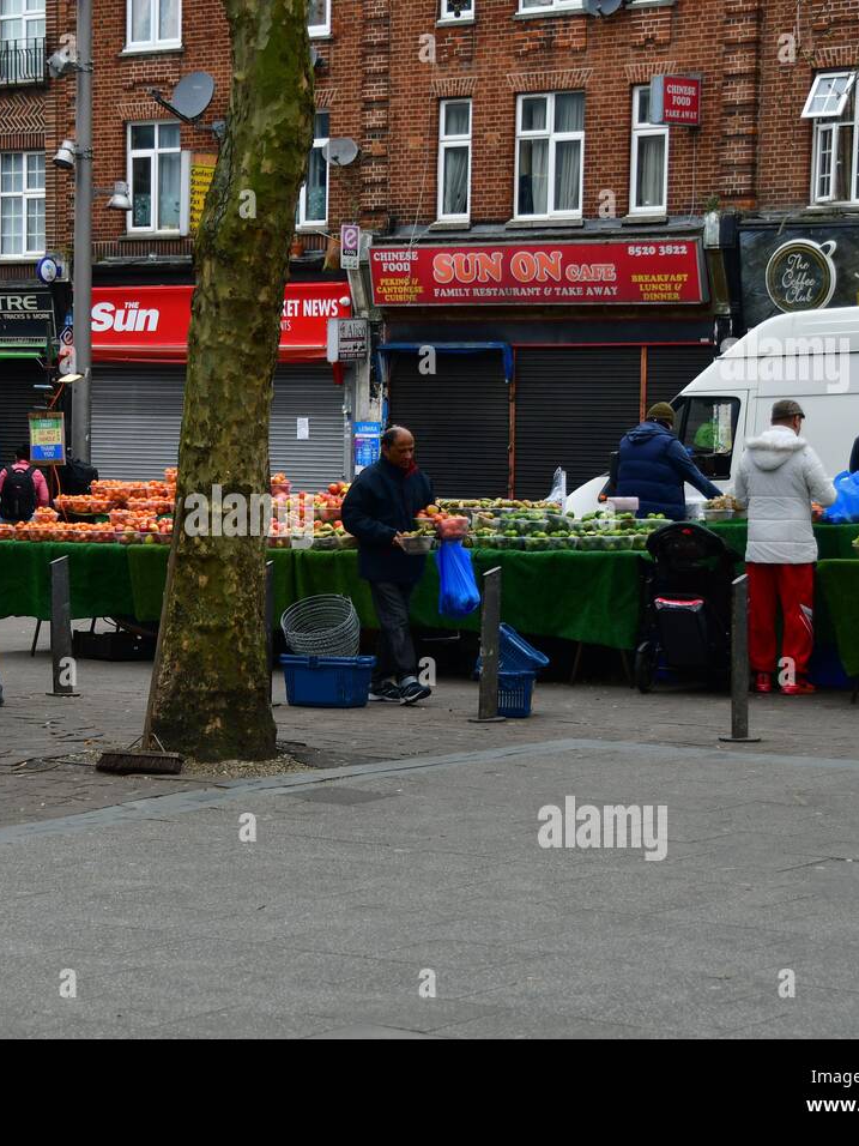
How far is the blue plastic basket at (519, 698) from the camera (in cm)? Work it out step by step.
Endpoints: (517, 671), (516, 719)
True size ≈ 31.9 cm
Size in the image = √((517 − 516)² + (719 − 671)²) = 48 px
Focal length ≈ 2030 px
Depth = focal length × true size / size in the image = 2030 × 31.9 / 48 = 1349.1 cm
